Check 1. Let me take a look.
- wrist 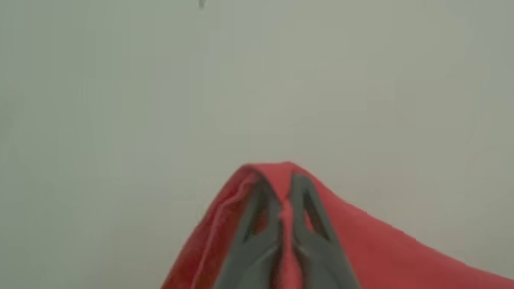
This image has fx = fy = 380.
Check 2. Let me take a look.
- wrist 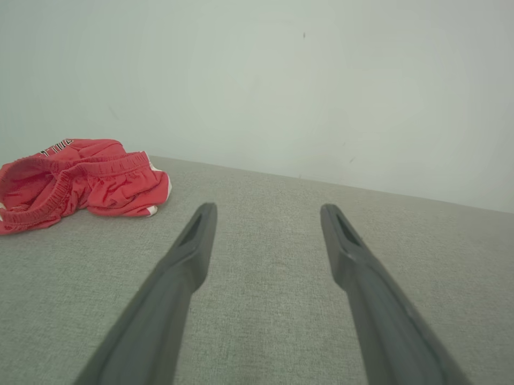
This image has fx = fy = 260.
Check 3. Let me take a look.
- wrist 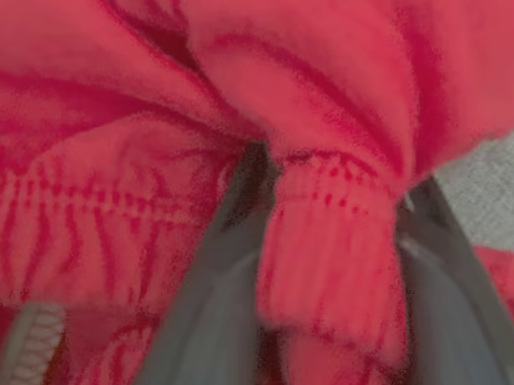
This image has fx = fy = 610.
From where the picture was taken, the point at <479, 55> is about 9 cm away.
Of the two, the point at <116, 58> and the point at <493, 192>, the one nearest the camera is the point at <116, 58>.
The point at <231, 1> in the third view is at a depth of 8 cm.
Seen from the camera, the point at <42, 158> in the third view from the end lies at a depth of 24 cm.
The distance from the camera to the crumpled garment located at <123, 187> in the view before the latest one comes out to 29 cm.
